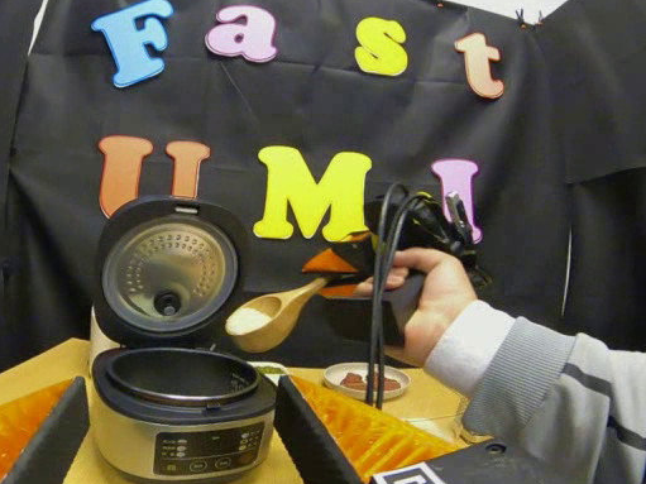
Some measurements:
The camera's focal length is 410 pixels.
**Question:** So which is further, the surface at (454, 82) or the surface at (365, 262)?
[A] the surface at (365, 262)
[B] the surface at (454, 82)
**Answer:** [B]

**Question:** Estimate the camera's range to the surface at (432, 215).
[A] 603 millimetres
[B] 220 millimetres
[C] 364 millimetres
**Answer:** [C]

**Question:** Is the surface at (240, 205) out past 3000 millimetres from the camera?
[A] Yes
[B] No
**Answer:** [B]

**Question:** Taking depth into account, what's the distance between the surface at (531, 247) and the surface at (454, 82)?
[A] 2836 millimetres
[B] 679 millimetres
[C] 1388 millimetres
**Answer:** [B]

**Question:** Guess how far the surface at (512, 42) is from the lens.
[A] 1291 millimetres
[B] 669 millimetres
[C] 2489 millimetres
[D] 4799 millimetres
**Answer:** [A]

